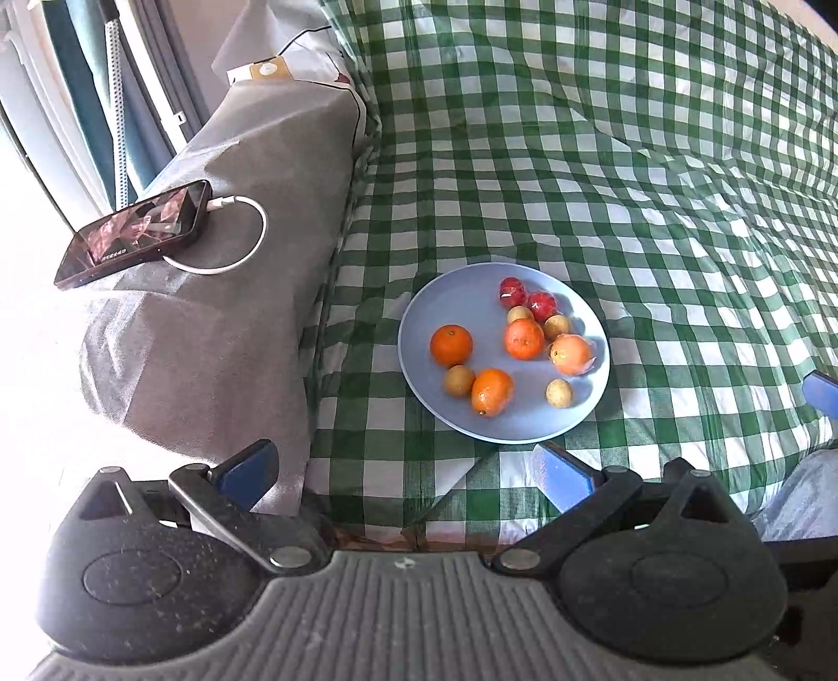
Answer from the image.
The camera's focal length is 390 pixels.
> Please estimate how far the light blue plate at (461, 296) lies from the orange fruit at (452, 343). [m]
around 0.070 m
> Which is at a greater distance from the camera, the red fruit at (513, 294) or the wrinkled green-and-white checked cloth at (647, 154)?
the wrinkled green-and-white checked cloth
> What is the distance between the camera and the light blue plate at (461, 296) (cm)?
around 37.9 cm
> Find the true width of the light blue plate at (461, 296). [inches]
around 7.5 in
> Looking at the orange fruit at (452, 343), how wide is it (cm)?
around 3.8 cm
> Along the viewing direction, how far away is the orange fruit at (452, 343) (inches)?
around 13.0 in
